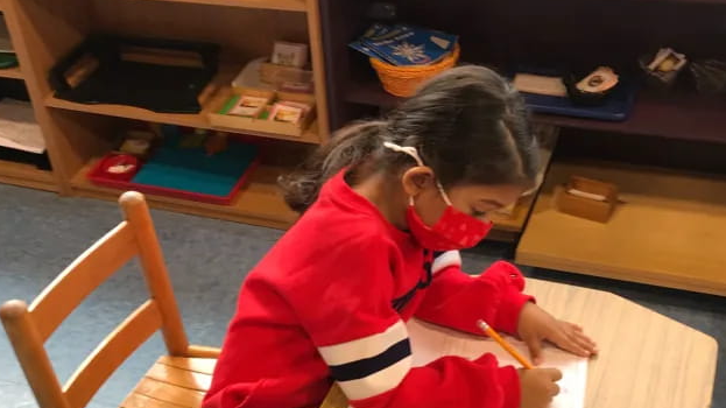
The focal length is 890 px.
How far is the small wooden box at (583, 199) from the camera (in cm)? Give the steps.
Edges: (558, 191), (616, 206)
Physical size ~ 16.2 cm
Size in the image = sqrt((616 - 558)**2 + (206 - 191)**2) = 60 px
Distance = focal length * physical size / size in the image = 890 * 16.2 / 60 = 240.3 cm
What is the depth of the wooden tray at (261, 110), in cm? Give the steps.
Edges: (210, 113), (311, 123)
Physical size ~ 28.3 cm
Size in the image = sqrt((311 - 210)**2 + (123 - 113)**2) = 101 px
Distance = focal length * physical size / size in the image = 890 * 28.3 / 101 = 249.4 cm
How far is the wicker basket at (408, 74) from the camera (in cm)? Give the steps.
Edges: (370, 65), (460, 53)
Physical size ~ 22.6 cm
Size in the image = sqrt((460 - 370)**2 + (65 - 53)**2) = 91 px
Distance = focal length * physical size / size in the image = 890 * 22.6 / 91 = 221.0 cm
